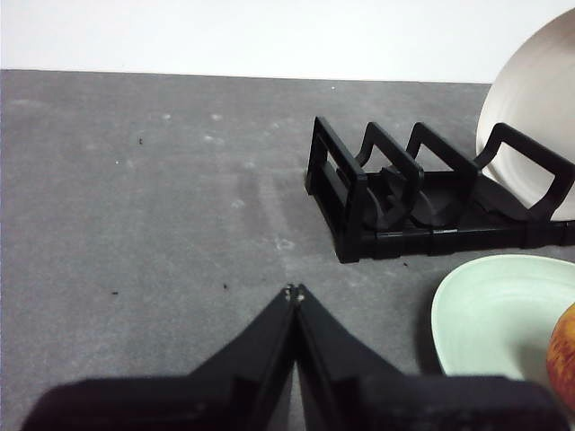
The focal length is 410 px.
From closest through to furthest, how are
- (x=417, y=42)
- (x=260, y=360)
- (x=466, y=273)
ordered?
1. (x=260, y=360)
2. (x=466, y=273)
3. (x=417, y=42)

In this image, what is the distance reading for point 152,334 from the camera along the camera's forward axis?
0.827 ft

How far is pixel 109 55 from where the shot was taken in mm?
665

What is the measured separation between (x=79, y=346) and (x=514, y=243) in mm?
349

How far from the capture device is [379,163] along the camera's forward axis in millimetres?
487

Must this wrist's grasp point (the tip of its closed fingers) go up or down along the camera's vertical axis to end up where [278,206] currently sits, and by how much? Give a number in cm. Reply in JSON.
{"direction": "up", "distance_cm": 3.6}

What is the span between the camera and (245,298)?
28.4cm

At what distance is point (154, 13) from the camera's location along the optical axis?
649 mm

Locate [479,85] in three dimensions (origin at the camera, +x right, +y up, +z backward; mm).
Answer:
(372, 263, -824)

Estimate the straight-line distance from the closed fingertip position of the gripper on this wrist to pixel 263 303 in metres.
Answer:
0.154

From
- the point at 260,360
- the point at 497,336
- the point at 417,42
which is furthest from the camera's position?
the point at 417,42

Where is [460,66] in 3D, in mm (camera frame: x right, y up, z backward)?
(332, 299, -819)

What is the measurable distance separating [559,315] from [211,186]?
12.16 inches

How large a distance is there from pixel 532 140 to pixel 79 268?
398mm

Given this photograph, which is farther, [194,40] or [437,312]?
[194,40]

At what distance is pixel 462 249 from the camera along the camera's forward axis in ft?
1.159

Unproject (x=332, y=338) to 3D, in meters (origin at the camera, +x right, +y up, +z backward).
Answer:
(0.009, -0.028, -0.093)

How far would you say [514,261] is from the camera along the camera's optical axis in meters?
0.310

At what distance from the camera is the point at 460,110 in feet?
2.225

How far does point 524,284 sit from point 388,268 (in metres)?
0.098

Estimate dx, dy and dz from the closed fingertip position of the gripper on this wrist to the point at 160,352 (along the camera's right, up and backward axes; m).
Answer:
(-0.079, -0.054, -0.110)

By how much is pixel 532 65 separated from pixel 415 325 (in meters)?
0.313

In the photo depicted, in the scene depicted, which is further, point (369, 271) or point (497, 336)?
point (369, 271)

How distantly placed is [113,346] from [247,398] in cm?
21.0

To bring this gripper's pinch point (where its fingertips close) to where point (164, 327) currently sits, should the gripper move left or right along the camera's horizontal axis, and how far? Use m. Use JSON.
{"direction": "left", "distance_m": 0.081}

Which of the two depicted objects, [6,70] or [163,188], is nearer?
[163,188]

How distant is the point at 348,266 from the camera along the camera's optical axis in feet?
1.061
